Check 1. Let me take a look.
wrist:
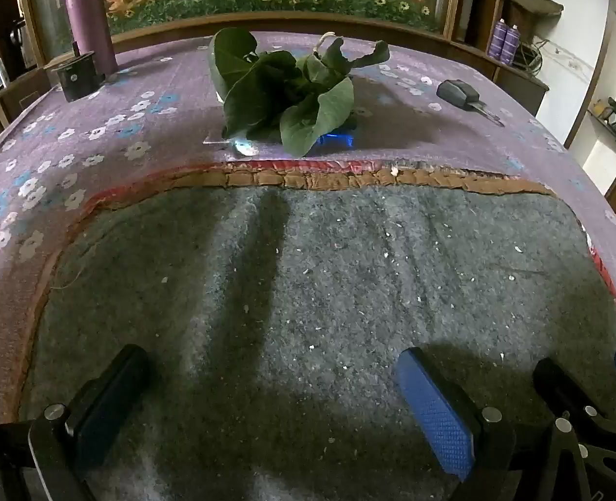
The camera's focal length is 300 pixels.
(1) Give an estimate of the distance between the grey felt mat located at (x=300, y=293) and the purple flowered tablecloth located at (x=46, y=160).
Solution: 27.6 centimetres
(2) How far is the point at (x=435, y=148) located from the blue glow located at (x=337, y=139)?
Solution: 9.0 centimetres
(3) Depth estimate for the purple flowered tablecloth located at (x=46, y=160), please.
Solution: 19.7 centimetres
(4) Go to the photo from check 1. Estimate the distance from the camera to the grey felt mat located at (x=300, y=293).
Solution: 12.9 centimetres
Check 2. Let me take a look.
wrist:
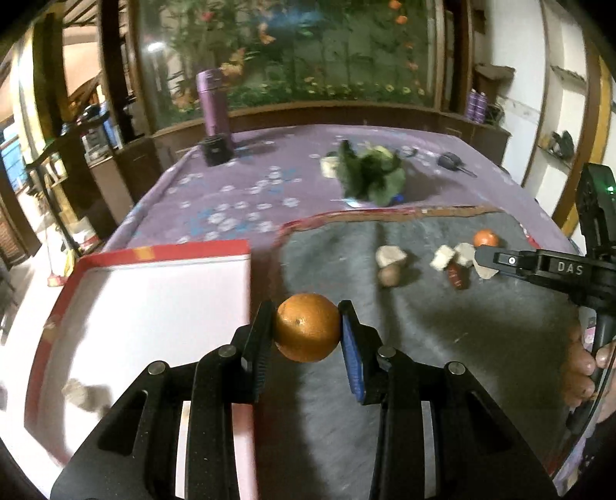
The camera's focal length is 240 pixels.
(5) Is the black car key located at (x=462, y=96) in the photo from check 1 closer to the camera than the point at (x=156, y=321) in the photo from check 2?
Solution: no
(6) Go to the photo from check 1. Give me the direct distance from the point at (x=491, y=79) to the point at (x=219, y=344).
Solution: 156.5 centimetres
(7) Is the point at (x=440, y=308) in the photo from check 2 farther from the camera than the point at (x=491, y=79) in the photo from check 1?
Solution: no
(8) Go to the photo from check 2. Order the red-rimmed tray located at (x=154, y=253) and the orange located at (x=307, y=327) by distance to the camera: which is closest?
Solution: the orange
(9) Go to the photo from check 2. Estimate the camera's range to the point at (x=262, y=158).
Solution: 48.8 centimetres
